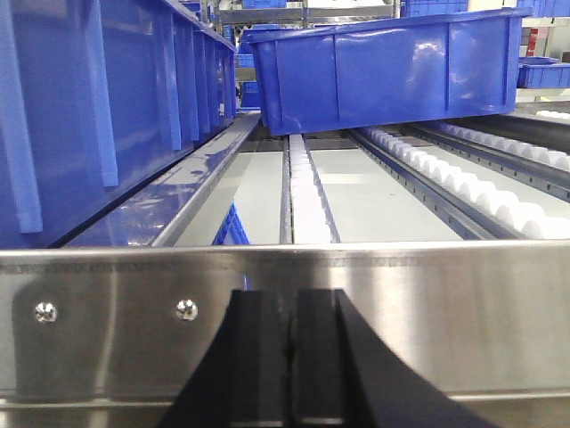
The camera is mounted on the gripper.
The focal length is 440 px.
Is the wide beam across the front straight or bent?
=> Straight
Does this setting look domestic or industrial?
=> Industrial
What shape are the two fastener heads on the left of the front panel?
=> The fastener heads are round.
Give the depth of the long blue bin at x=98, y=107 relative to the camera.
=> approximately 28.9 centimetres
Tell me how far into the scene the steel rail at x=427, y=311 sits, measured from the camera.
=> approximately 17.5 centimetres
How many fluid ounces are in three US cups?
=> 24 fluid ounces
